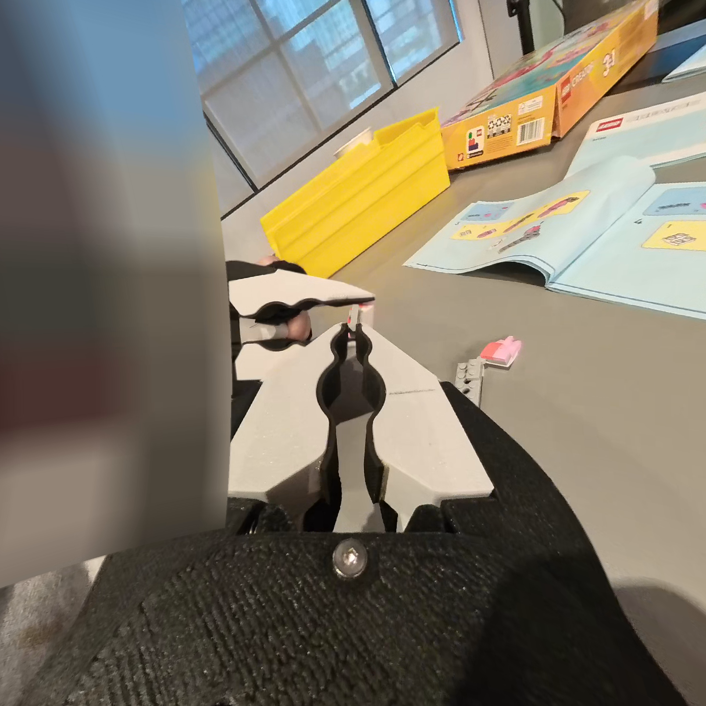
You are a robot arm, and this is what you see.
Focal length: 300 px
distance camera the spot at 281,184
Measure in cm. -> 264.7
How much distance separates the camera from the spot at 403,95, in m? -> 2.658
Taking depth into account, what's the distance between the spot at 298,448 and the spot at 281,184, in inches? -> 120.3
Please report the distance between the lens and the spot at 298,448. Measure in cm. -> 7.4
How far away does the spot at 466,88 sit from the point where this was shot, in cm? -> 280.4
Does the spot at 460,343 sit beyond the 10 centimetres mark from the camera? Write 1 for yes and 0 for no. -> 1
